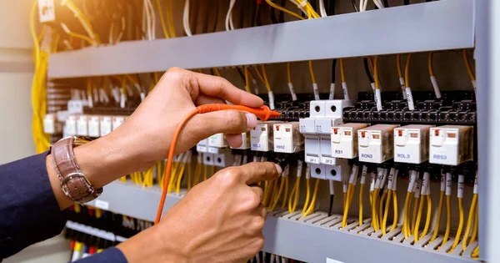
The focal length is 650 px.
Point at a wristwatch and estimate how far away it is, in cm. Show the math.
Pixel: (72, 170)
Edge pixels: (60, 139), (84, 202)
Size in pixels = sqrt((84 - 60)^2 + (202 - 139)^2) = 67 px
Physical size: about 6.5 cm
Distance from the camera = focal length * physical size / size in pixels = 650 * 6.5 / 67 = 63.1 cm
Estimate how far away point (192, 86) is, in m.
0.645
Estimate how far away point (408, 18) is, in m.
0.555
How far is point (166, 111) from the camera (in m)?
0.623
